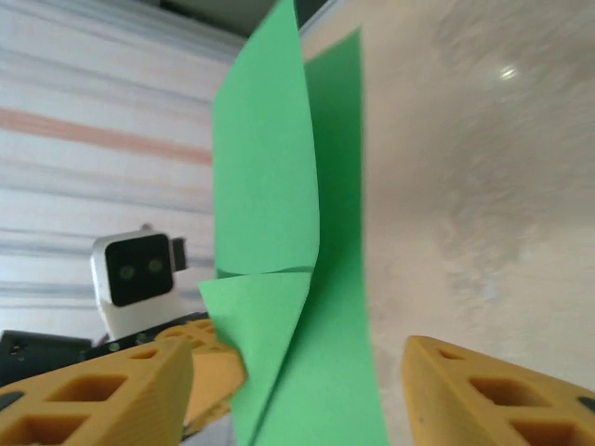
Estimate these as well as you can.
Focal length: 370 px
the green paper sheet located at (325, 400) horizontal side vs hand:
right
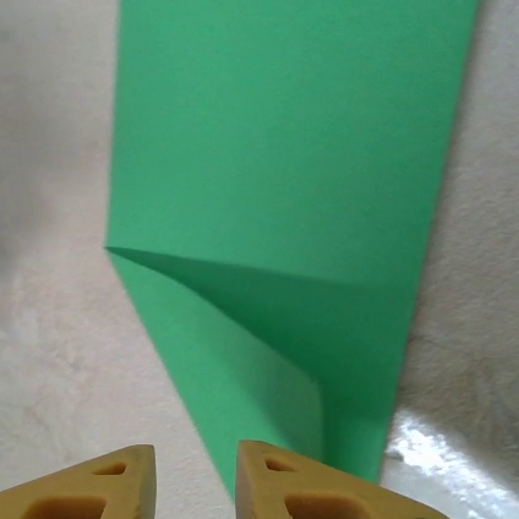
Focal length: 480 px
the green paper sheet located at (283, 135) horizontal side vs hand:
right
